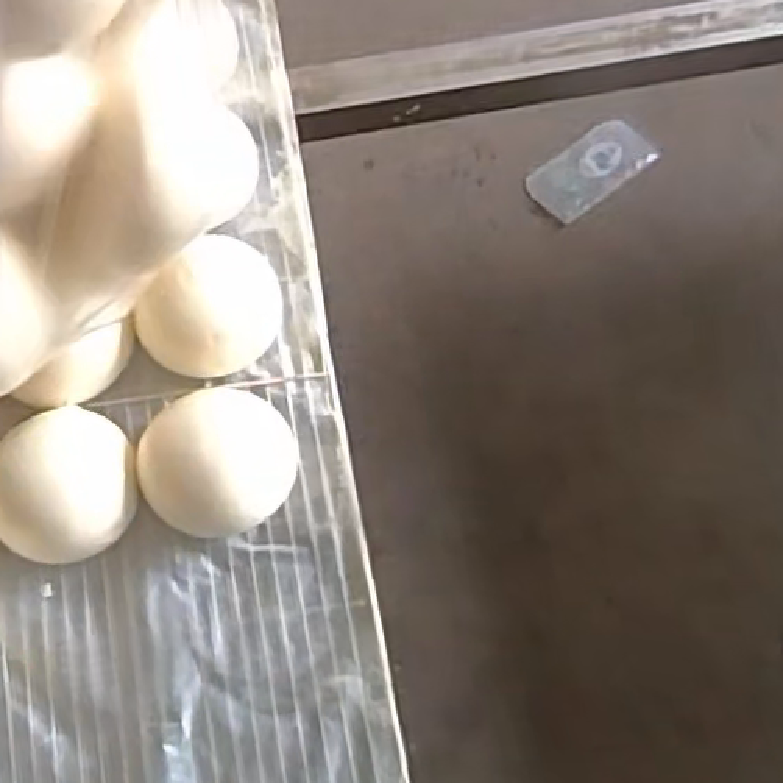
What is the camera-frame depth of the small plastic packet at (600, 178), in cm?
101.6
